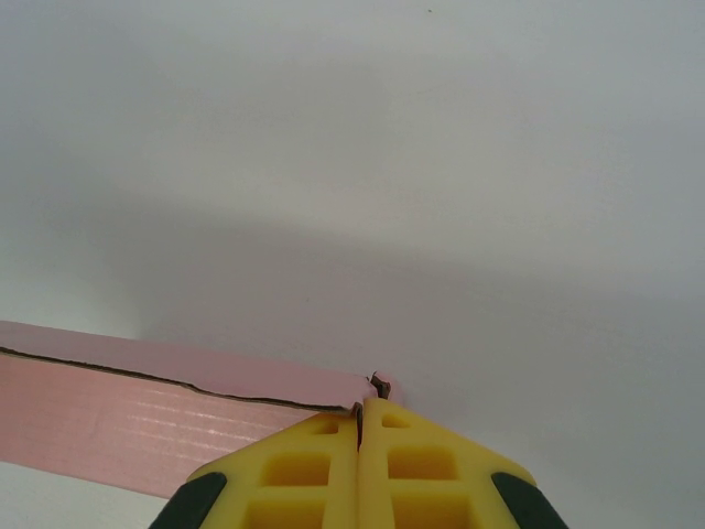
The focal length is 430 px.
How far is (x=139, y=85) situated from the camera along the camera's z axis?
319 millimetres

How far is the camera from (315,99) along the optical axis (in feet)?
0.950

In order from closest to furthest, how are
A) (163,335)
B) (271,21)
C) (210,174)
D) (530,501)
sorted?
(530,501) < (163,335) < (210,174) < (271,21)

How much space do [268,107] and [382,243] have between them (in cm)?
13.1

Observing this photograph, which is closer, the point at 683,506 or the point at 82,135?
the point at 683,506

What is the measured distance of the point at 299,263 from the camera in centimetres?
24.6

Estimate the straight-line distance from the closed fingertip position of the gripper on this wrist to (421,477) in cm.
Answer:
2.3

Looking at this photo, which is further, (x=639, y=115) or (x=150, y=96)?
(x=150, y=96)

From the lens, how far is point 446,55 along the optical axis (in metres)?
0.288

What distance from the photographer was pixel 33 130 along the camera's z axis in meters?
0.318

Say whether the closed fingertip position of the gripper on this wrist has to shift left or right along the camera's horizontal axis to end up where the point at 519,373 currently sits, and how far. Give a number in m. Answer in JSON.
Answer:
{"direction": "right", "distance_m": 0.079}

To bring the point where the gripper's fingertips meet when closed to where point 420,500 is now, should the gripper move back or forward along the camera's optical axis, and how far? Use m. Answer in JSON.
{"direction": "back", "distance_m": 0.035}

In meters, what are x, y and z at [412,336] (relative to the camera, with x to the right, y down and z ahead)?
(0.030, 0.037, 0.222)

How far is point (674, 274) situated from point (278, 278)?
20.7cm

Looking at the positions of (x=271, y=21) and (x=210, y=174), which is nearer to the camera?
(x=210, y=174)

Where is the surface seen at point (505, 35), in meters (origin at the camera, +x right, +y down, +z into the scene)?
(0.101, -0.153, 0.287)

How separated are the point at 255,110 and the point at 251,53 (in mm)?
55

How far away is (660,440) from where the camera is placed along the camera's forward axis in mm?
189

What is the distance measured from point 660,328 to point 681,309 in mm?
15

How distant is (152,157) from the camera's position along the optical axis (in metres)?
0.292

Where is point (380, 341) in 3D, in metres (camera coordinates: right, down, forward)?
(0.013, 0.040, 0.223)

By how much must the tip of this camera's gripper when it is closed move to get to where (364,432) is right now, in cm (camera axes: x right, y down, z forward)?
(0.1, -0.5, -1.6)

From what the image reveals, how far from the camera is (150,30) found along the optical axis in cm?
34.1

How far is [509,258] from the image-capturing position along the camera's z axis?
0.230 meters

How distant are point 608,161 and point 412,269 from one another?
0.128 m

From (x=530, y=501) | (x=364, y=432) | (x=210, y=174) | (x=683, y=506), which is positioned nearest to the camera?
(x=530, y=501)

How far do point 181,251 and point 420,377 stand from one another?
0.521 feet
